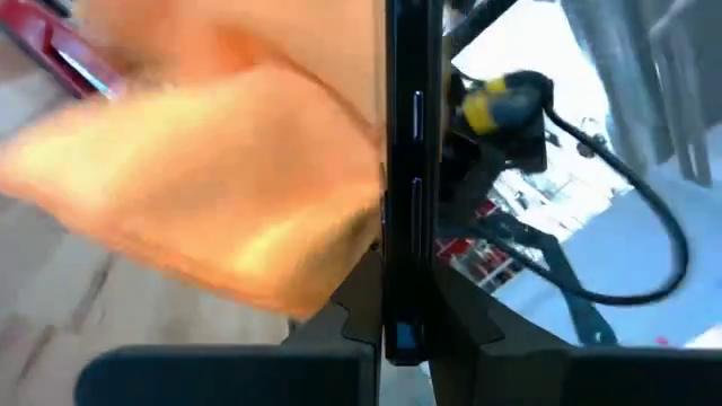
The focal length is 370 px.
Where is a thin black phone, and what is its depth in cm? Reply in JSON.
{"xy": [420, 176], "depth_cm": 7.7}
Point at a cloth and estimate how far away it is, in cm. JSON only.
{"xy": [214, 170], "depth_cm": 11.8}
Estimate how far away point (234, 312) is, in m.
0.43
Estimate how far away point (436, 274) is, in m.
0.09
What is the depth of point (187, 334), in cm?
35.7
